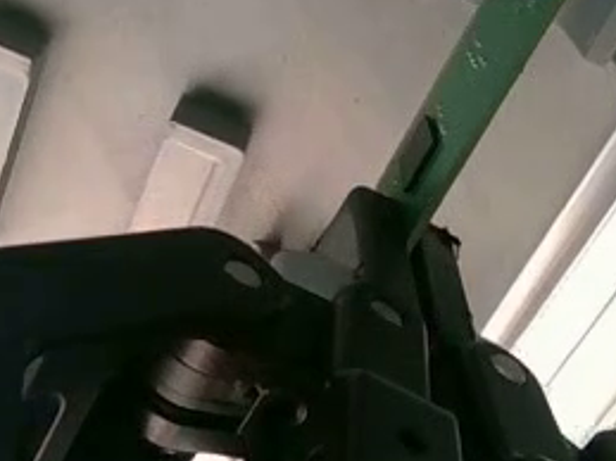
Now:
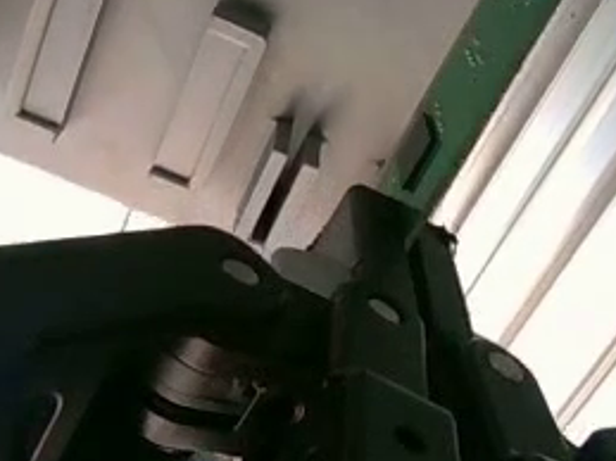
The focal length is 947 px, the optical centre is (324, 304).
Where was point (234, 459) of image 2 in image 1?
on the gripper
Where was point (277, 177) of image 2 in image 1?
hidden
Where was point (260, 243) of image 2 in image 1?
hidden
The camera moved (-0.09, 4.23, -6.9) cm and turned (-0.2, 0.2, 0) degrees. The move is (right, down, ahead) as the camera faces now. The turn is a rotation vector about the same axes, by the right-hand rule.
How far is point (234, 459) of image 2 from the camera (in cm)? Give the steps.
In image 1: it moves with the camera, so can't triangulate
Estimated depth ≈ 11.7 cm
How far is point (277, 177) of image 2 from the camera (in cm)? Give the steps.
In image 1: hidden, so can't triangulate
Estimated depth ≈ 28.0 cm
